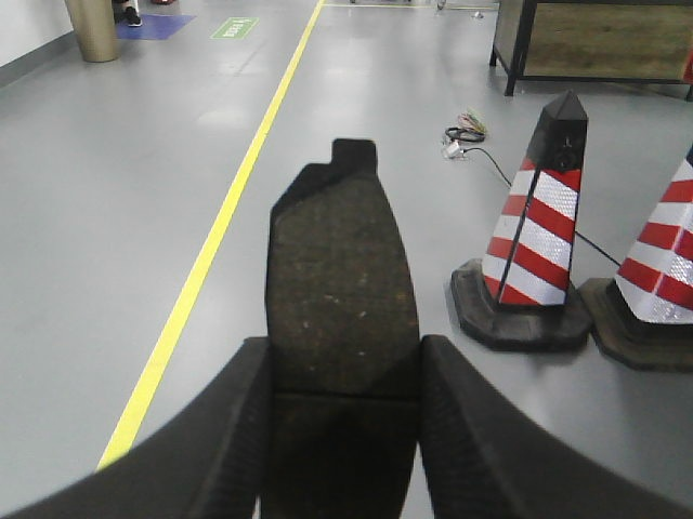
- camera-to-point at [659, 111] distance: 2.95 m
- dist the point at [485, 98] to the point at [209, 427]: 3.24 m
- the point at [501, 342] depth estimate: 1.45 m
